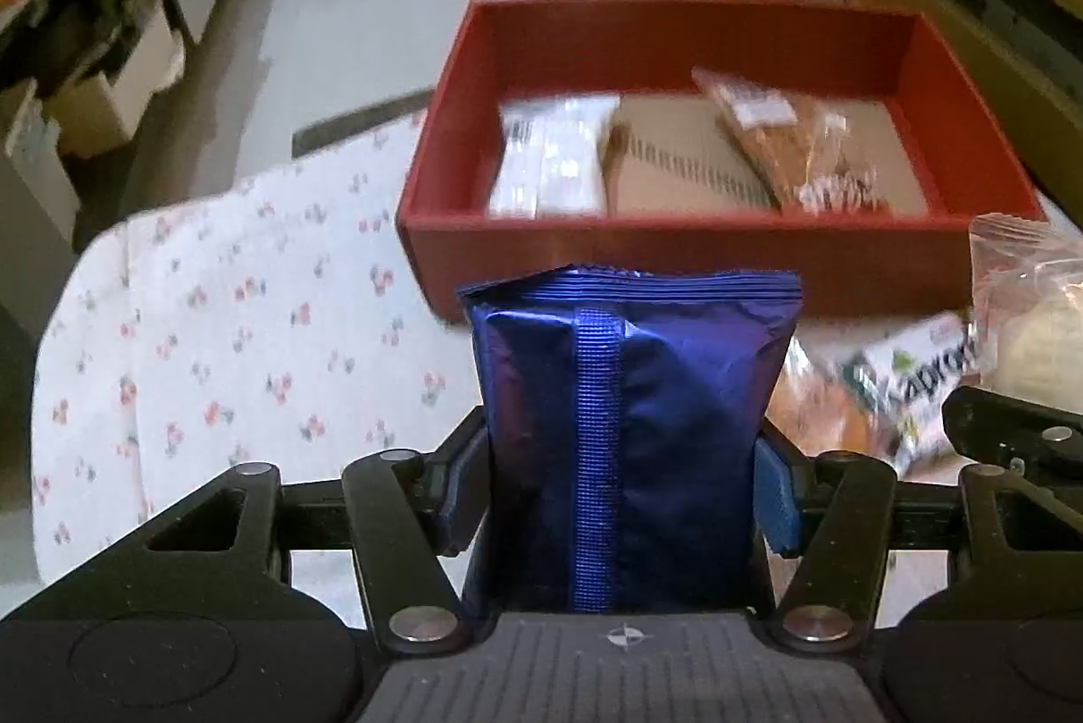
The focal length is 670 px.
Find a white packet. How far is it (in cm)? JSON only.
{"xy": [553, 138], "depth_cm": 34.8}
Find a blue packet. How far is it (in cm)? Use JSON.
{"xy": [628, 389], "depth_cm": 13.5}
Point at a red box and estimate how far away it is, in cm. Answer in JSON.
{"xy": [861, 264], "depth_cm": 27.3}
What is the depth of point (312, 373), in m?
0.288
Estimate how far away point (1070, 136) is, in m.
0.355
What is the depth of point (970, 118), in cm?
31.9
